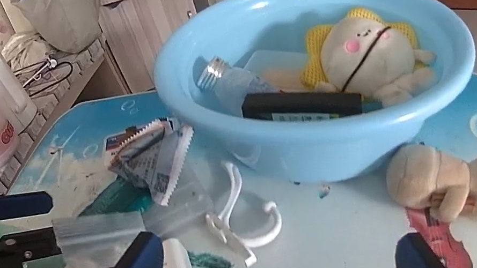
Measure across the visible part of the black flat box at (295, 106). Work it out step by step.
Actual span: about 8.8 cm
Edges: (241, 106), (364, 106)
Span in pixels = 364 - 241 = 123 px
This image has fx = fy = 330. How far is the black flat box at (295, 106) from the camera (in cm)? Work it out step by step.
Distance from the camera = focal length * actual span / span in pixels = 330 * 8.8 / 123 = 23.6 cm
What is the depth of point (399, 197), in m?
0.206
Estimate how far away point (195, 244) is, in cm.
22.9
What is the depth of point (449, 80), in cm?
17.0
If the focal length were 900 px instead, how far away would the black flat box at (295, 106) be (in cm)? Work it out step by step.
Distance from the camera = focal length * actual span / span in pixels = 900 * 8.8 / 123 = 64.4 cm
